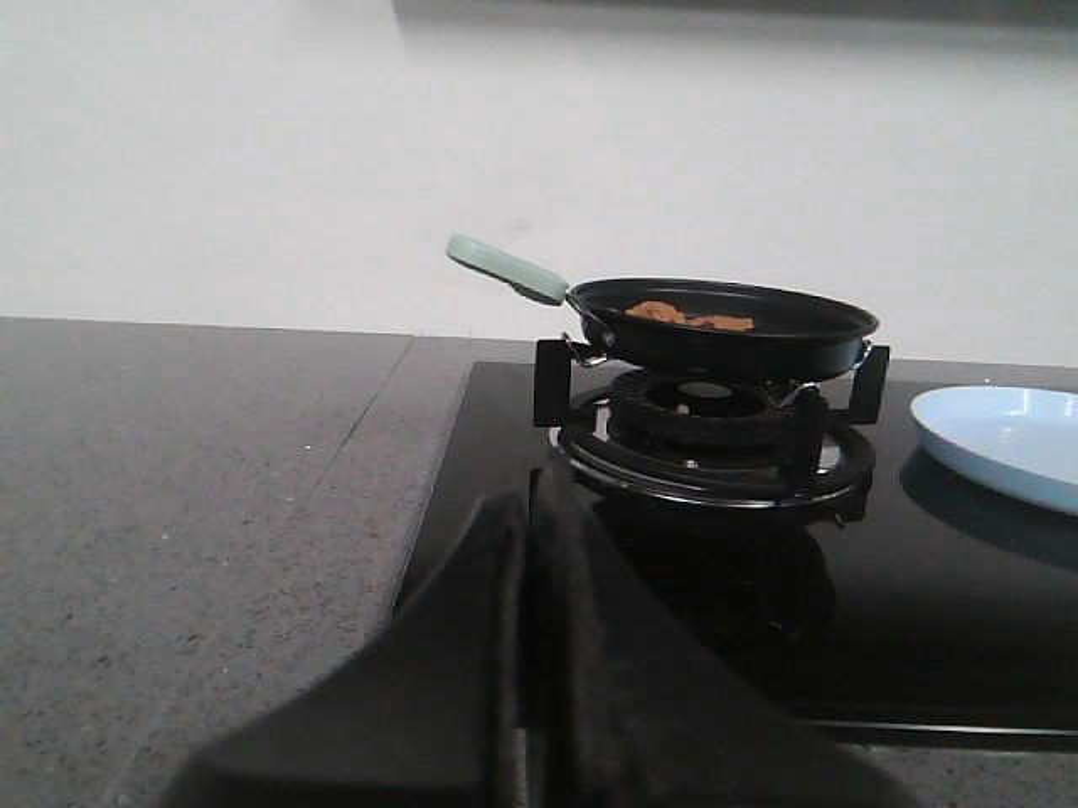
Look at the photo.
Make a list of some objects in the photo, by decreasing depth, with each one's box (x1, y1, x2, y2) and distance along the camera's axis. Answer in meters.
1. brown cooked food: [625, 300, 755, 332], 0.502 m
2. light blue plate: [911, 385, 1078, 515], 0.501 m
3. black frying pan: [446, 236, 879, 384], 0.383 m
4. black gas stove: [165, 338, 1078, 808], 0.094 m

